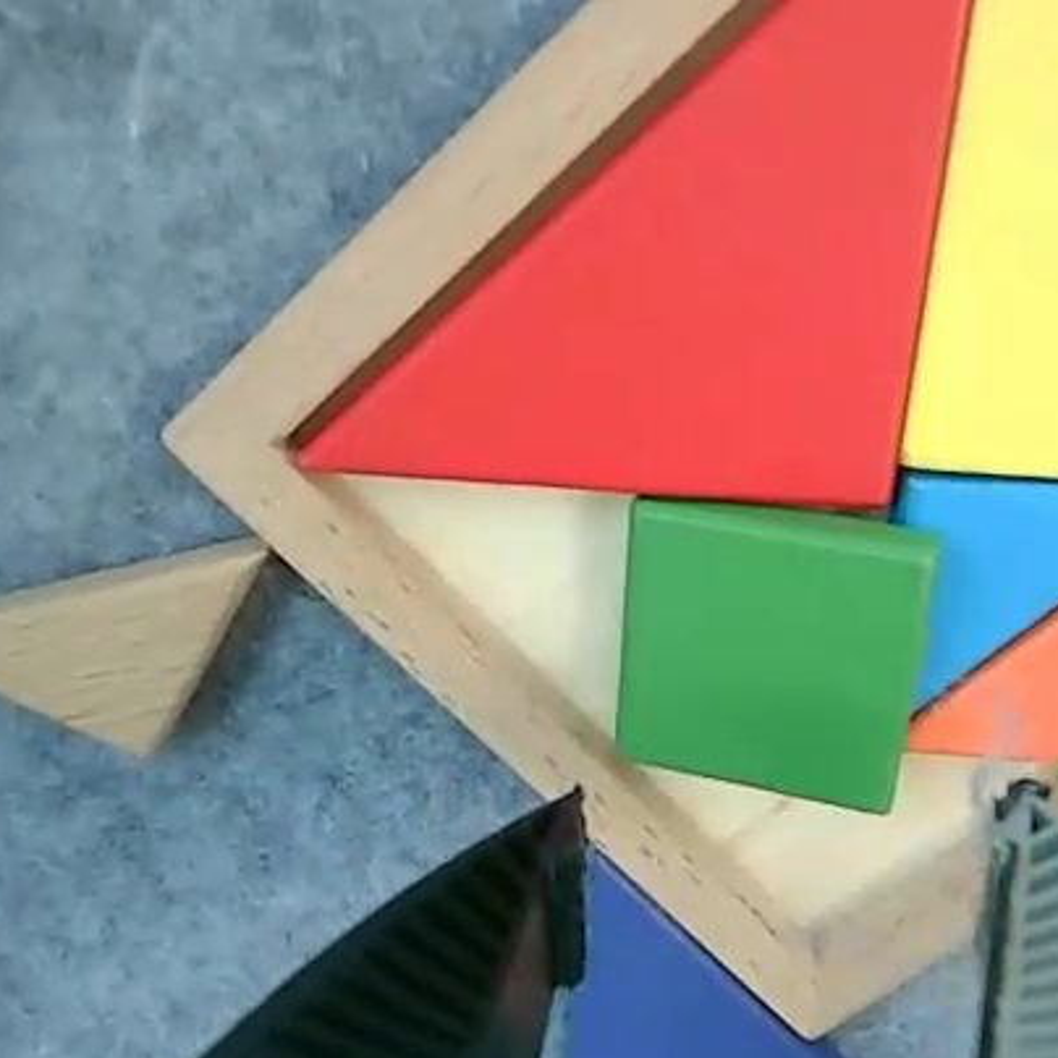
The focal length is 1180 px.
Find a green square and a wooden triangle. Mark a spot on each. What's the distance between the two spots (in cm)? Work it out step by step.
Green square: pixel (776, 653), depth: about 14.0 cm
Wooden triangle: pixel (111, 642), depth: about 14.3 cm
Offset across the image: about 8.0 cm
Depth offset = 14.3 - 14.0 = 0.3 cm
Straight-line distance = sqrt(offset across the image^2 + depth offset^2) = sqrt(8.0^2 + 0.3^2) = 8.0 cm
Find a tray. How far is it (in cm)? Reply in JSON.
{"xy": [383, 585], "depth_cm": 14.0}
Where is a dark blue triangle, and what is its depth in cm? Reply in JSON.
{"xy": [697, 1006], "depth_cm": 16.8}
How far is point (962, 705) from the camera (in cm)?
14.6
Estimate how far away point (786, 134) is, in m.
0.119
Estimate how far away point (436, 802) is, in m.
0.165
